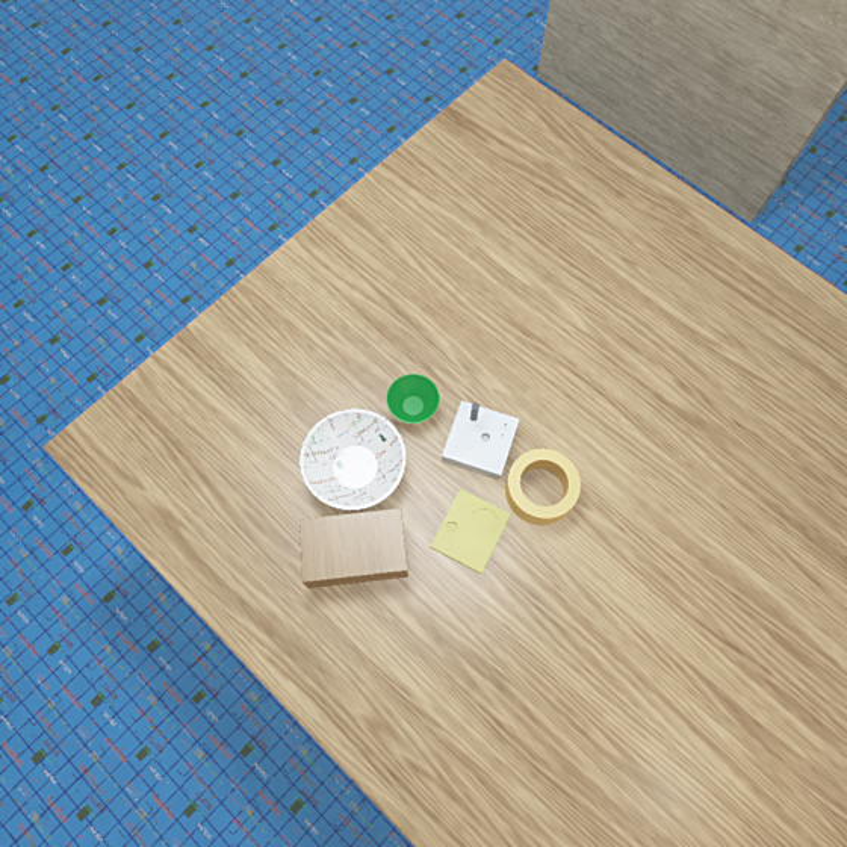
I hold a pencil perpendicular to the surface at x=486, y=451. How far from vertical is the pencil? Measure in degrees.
0
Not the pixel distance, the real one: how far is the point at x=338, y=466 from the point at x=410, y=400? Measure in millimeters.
166
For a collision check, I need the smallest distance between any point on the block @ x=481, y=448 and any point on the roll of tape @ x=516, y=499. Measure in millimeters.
11
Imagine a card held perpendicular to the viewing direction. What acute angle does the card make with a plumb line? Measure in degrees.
69
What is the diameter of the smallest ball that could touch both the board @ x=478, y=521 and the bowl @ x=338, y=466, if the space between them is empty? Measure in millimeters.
94
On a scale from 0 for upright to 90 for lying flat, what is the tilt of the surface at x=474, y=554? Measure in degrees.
90
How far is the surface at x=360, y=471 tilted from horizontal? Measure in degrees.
0
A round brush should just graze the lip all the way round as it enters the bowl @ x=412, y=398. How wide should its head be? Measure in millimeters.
85
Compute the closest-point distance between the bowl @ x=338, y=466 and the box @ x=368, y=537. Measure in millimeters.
10
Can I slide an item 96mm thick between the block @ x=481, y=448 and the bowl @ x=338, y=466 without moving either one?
No
